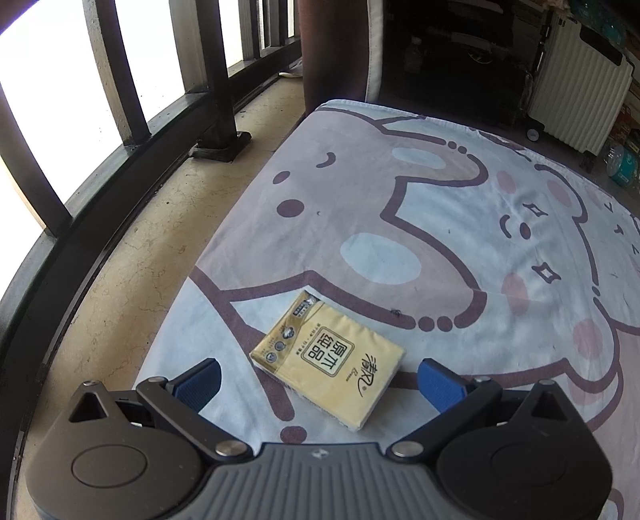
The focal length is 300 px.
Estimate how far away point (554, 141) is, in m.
0.789
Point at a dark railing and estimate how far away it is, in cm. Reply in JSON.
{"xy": [83, 230], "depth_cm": 19.7}
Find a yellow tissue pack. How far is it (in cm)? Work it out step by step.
Position in the image: (341, 365)
Opposite edges: (277, 322), (382, 393)
Size in the image = √((382 − 277)² + (393 − 322)²) = 127 px
Real size ≈ 7.3 cm
Depth = focal length × real size / size in the image = 300 × 7.3 / 127 = 17.2 cm
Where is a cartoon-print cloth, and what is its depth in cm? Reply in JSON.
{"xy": [505, 262], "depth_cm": 23.1}
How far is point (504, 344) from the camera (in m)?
0.190
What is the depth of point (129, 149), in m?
0.241
